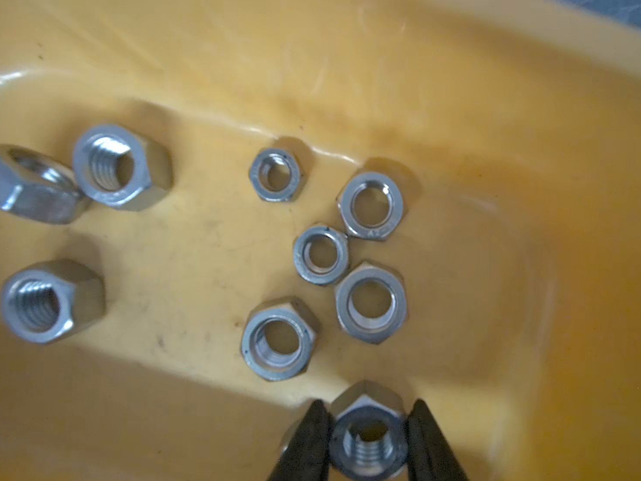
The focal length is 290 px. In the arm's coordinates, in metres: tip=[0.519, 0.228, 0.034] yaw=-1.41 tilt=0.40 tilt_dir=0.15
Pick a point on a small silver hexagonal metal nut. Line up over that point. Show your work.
Small silver hexagonal metal nut: pixel (367, 443)
Going straight down, the gripper lands at: (366, 420)
Gap right in the image ≈ 0.000 m
Gap up in the image ≈ -0.005 m
Image right, in the arm's axes = (cos(yaw), sin(yaw)) = (cos(-1.41), sin(-1.41)) = (0.160, -0.987)
Image up, in the arm's axes = (-sin(yaw), cos(yaw)) = (0.987, 0.160)
Move = gap right × image right + gap up × image up = 0.000 × (0.160, -0.987) + (-0.005) × (0.987, 0.160) = (-0.005, -0.001) m
Goal = tip + move = (0.519, 0.228) + (-0.005, -0.001) = (0.514, 0.227) m
Distance to move = √((-0.005)² + (-0.001)²) = 0.005 m
Lined up to begin with (within 0.02 m)? 0.005 < 0.02, so yes
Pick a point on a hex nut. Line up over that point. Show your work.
Hex nut: pixel (127, 187)
Going straight down, the gripper lands at: (366, 420)
Gap right in the image ≈ -0.078 m
Gap up in the image ≈ 0.069 m
Image right, in the arm's axes = (cos(yaw), sin(yaw)) = (cos(-1.41), sin(-1.41)) = (0.160, -0.987)
Image up, in the arm's axes = (-sin(yaw), cos(yaw)) = (0.987, 0.160)
Move = gap right × image right + gap up × image up = -0.078 × (0.160, -0.987) + 0.069 × (0.987, 0.160) = (0.056, 0.088) m
Goal = tip + move = (0.519, 0.228) + (0.056, 0.088) = (0.575, 0.316) m
Distance to move = √(0.056² + 0.088²) = 0.104 m
Lined up to begin with (within 0.02 m)? 0.104 ≥ 0.02, so no
